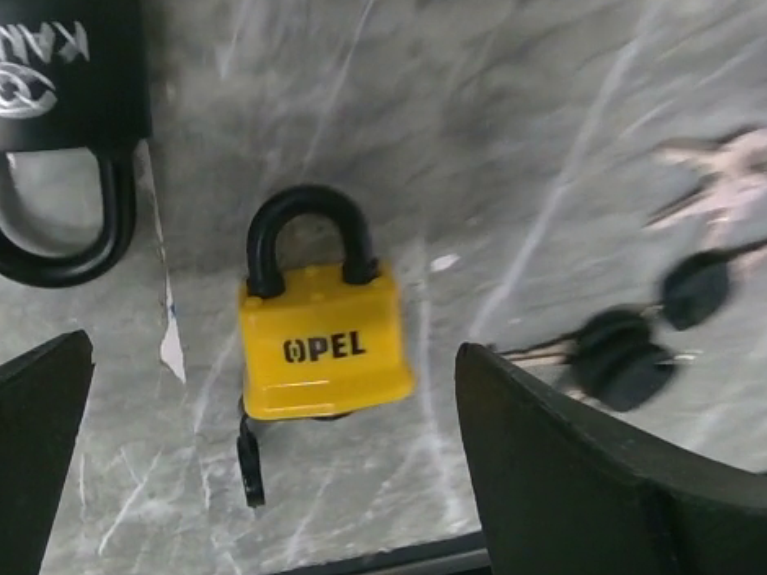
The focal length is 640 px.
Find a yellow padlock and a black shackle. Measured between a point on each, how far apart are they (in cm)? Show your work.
Yellow padlock: pixel (323, 342), depth ≈ 17.2 cm
Black shackle: pixel (302, 200), depth ≈ 16.7 cm
Difference across the image ≈ 3.8 cm
Depth difference = 17.2 - 16.7 = 0.5 cm
Distance = √(difference across the image² + depth difference²) = √(3.8² + 0.5²) = 3.8 cm
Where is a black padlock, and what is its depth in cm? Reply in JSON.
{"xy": [0, 7], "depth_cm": 11.8}
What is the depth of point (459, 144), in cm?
18.1
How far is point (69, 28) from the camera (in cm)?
12.3
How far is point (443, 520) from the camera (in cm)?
26.1
